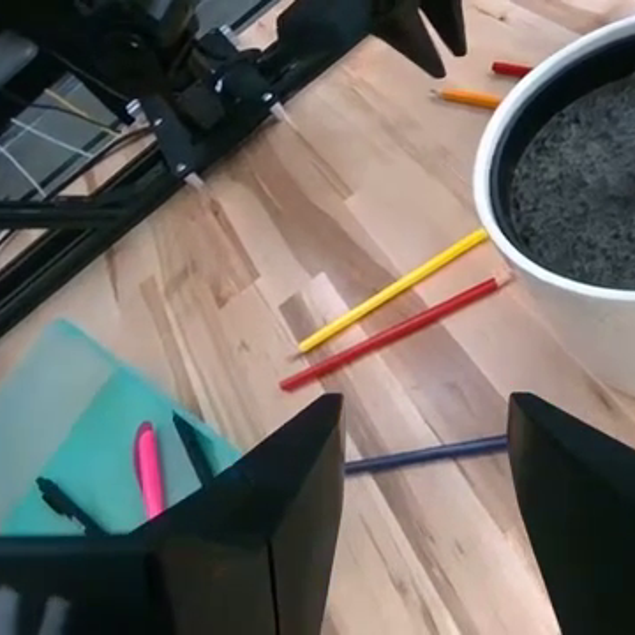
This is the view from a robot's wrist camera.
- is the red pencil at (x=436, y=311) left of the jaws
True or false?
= false
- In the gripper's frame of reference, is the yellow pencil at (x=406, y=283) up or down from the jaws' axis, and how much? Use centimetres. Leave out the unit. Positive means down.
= 5.9
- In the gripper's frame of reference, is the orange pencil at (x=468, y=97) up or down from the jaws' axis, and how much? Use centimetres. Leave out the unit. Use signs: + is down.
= -6.1
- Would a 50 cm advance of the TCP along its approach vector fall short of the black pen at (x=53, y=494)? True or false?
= false
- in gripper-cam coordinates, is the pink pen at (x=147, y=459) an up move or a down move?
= down
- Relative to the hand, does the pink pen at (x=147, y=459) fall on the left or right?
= left
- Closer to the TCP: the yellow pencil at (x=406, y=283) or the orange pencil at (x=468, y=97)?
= yellow pencil
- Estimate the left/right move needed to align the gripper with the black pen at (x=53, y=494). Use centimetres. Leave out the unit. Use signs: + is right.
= -25.6
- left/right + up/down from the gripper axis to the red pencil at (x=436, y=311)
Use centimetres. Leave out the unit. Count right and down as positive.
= (2.6, 6.9)
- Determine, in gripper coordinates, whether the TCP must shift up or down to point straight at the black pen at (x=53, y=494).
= down
